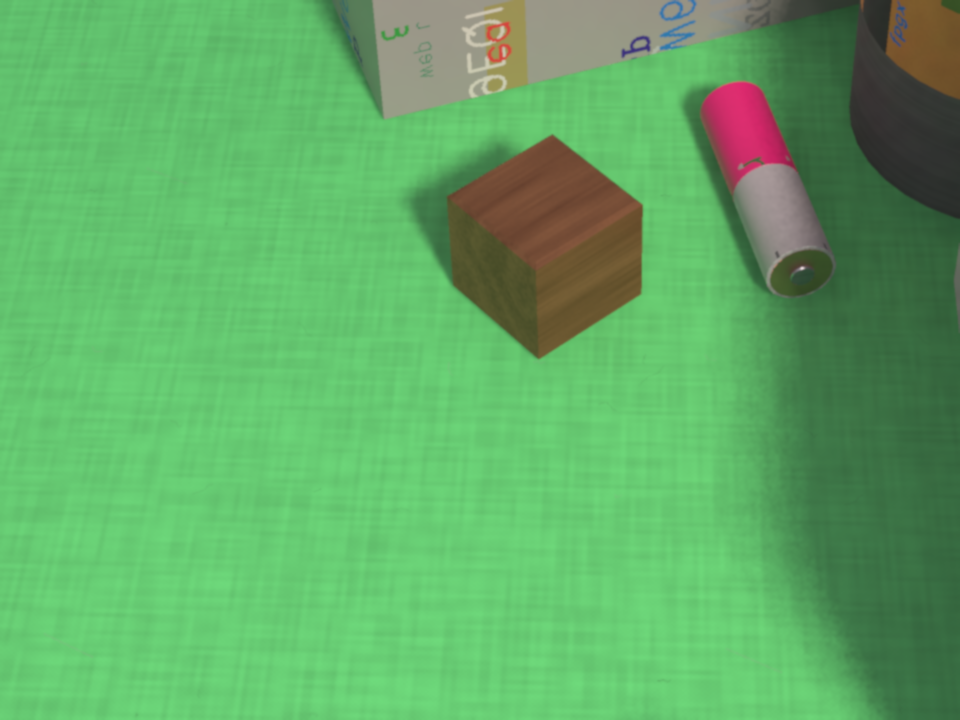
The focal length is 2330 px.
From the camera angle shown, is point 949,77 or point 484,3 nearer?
point 949,77

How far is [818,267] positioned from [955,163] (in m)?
0.047

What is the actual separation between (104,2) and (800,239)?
0.230 m

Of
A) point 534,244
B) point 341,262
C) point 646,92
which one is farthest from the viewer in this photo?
point 646,92

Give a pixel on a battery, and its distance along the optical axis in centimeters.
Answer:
[767,190], 59.9 centimeters

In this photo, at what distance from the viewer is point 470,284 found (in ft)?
1.951

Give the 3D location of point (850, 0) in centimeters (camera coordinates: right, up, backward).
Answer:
(10.7, 10.3, -67.1)

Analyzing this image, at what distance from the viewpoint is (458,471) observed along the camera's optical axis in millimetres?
563

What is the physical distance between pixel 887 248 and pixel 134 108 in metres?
0.213

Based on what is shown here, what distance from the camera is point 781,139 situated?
0.615 metres

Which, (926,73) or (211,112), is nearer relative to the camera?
(926,73)

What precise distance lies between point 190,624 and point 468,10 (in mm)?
192

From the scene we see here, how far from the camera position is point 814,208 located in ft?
2.030

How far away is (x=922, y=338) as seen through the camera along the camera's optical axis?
23.07 inches

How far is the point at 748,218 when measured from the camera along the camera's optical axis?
60.0 centimetres

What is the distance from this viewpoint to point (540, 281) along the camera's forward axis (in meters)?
0.565

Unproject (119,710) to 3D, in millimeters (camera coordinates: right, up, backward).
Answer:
(-80, -78, -521)

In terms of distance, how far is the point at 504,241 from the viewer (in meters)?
0.568
